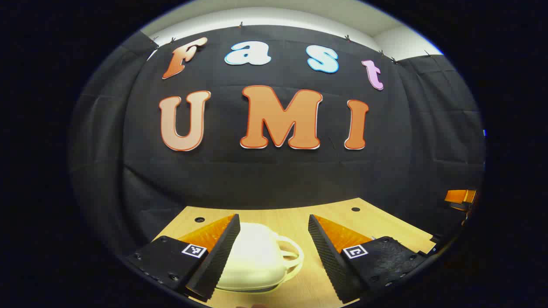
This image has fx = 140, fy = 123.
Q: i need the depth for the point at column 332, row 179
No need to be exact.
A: About 0.77 m.
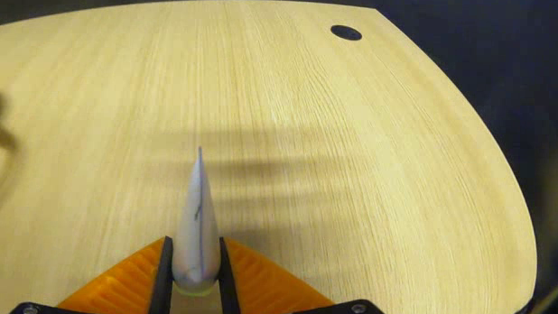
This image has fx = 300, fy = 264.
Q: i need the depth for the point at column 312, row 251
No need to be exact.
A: About 0.22 m.
